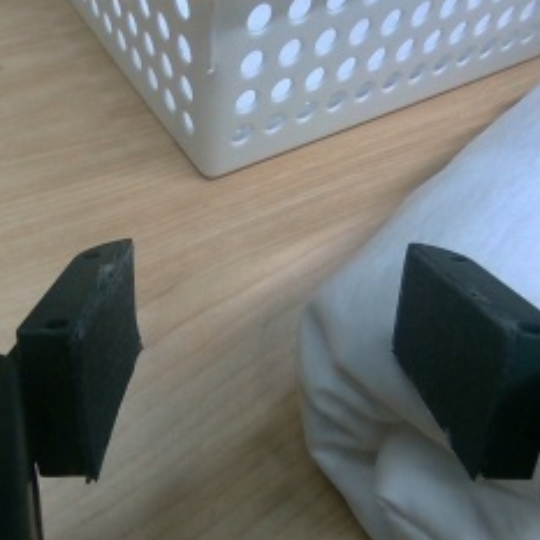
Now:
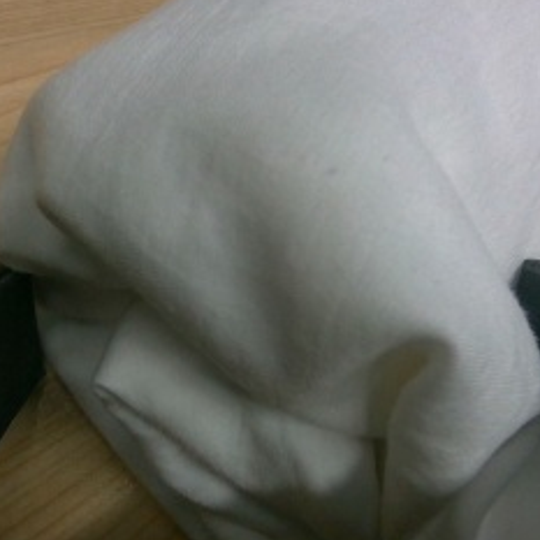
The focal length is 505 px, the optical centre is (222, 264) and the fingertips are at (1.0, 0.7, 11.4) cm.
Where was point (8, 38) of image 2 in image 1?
[253, 248]
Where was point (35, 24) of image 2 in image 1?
[269, 235]
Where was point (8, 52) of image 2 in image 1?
[256, 259]
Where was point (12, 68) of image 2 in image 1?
[261, 270]
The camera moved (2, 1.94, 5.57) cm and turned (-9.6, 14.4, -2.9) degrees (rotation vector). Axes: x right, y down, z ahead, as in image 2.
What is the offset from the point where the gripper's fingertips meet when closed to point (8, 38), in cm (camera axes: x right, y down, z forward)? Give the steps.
Same point in image 1: (253, 248)
Lens distortion: small
Corrected for the turn = (253, 248) rotated by (9.6, -14.4, 2.9) degrees = (127, 159)
Shift in y = 159 - 38 = 121 px
Pixels from centre = 159 - 264 = -105 px
Depth = (focal length · move down - pixels from centre · move ahead) / shift = (505 · 1.94 - (-105) · 5.57) / 121 = (979.7 - (-584.85)) / 121 = 1564.55 / 121 = 12.9 cm
Right of the camera = (x - centre x) · depth / focal length = (8 - 222) · 12.9 / 505 = -5.5 cm
Down from the camera = (y - centre y) · depth / focal length = (38 - 264) · 12.9 / 505 = -5.8 cm
From the fingertips = (right, down, depth) - fingertips = (-5.5, -5.8, 12.9) - (1.0, 0.7, 11.4) = (-6.5, -6.5, 1.5) cm
If I closed now, would that point be between the fingertips? no
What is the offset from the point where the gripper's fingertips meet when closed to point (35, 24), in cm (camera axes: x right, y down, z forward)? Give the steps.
Same point in image 1: (269, 235)
Lens distortion: small
Corrected for the turn = (269, 235) rotated by (9.6, -14.4, 2.9) degrees = (144, 147)
Shift in y = 147 - 24 = 123 px
Pixels from centre = 147 - 264 = -117 px
Depth = (focal length · move down - pixels from centre · move ahead) / shift = (505 · 1.94 - (-117) · 5.57) / 123 = (979.7 - (-651.69)) / 123 = 1631.39 / 123 = 13.3 cm
Right of the camera = (x - centre x) · depth / focal length = (35 - 222) · 13.3 / 505 = -4.9 cm
Down from the camera = (y - centre y) · depth / focal length = (24 - 264) · 13.3 / 505 = -6.3 cm
From the fingertips = (right, down, depth) - fingertips = (-4.9, -6.3, 13.3) - (1.0, 0.7, 11.4) = (-5.9, -7.0, 1.9) cm
If I closed now, would that point be between the fingertips? no
